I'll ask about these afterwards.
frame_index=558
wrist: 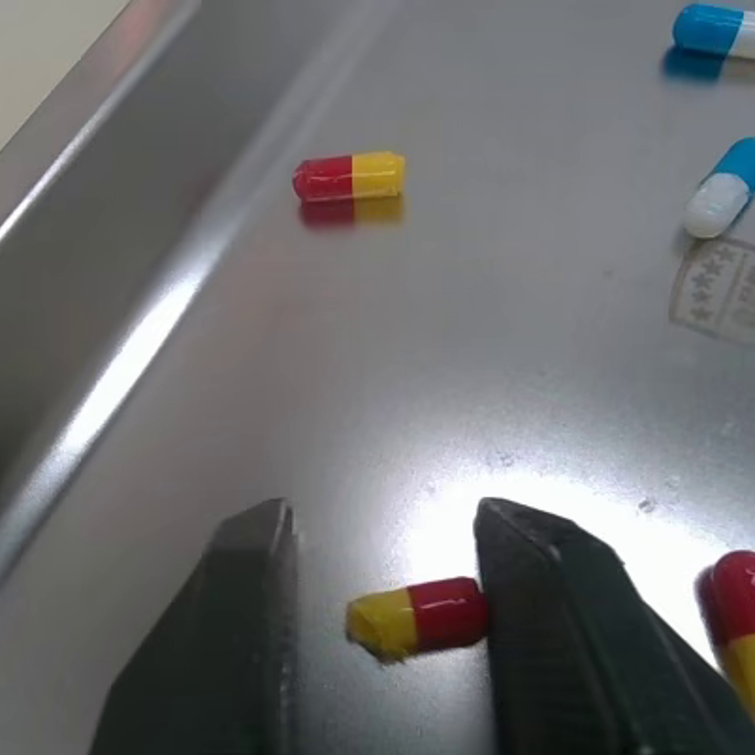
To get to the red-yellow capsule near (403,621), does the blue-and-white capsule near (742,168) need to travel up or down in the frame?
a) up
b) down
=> b
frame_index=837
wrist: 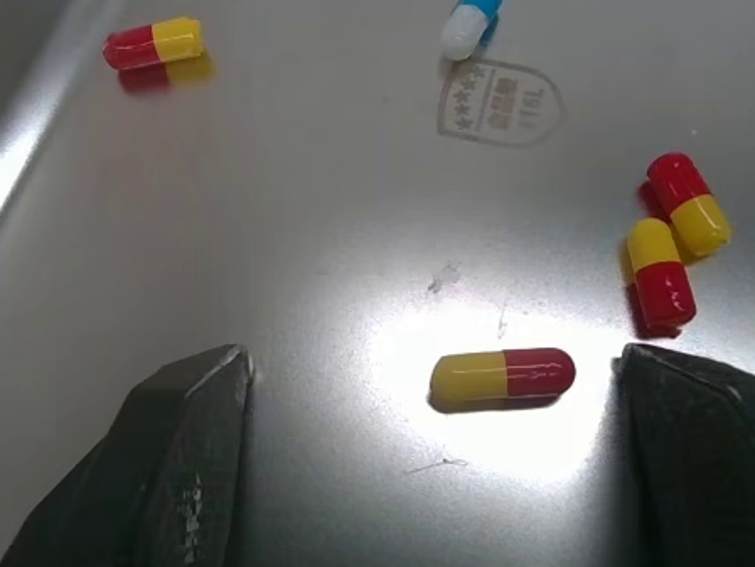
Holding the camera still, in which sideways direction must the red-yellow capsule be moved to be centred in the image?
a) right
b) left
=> b
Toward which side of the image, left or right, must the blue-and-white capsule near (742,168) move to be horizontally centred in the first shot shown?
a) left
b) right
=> a
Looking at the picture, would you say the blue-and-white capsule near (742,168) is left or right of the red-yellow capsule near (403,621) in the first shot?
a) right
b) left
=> a
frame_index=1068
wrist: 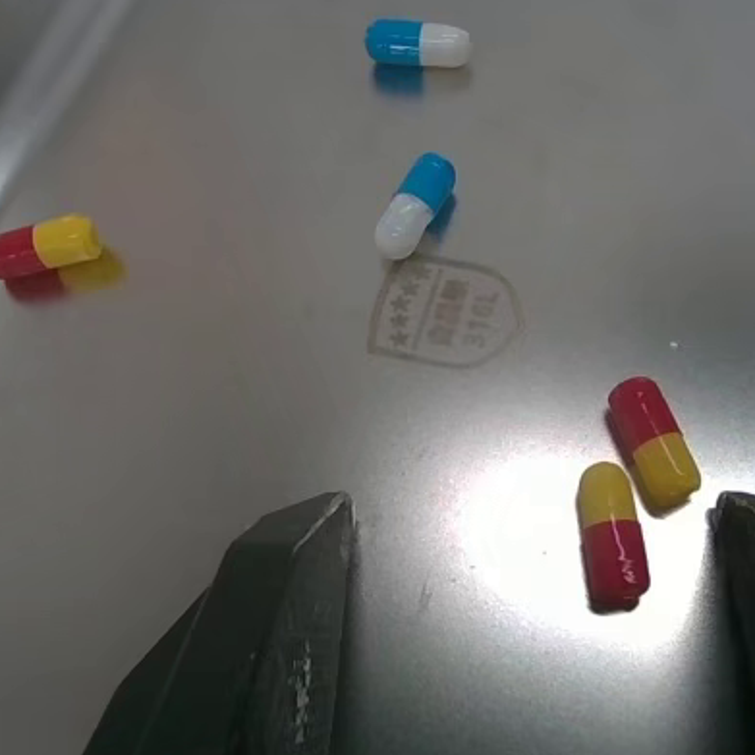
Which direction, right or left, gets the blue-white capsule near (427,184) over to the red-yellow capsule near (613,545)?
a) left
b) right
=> b
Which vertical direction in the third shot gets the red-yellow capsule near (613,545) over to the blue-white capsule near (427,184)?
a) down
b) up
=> b
